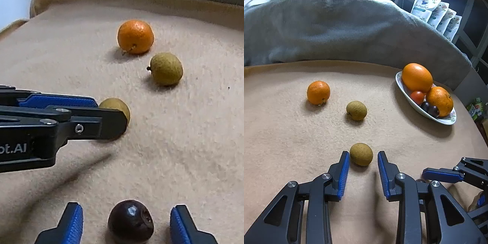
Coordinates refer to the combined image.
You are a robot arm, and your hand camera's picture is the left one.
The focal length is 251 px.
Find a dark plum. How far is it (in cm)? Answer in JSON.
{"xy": [130, 222], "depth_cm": 11.7}
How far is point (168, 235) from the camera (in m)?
0.125
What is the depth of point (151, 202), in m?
0.140
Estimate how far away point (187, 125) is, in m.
0.172
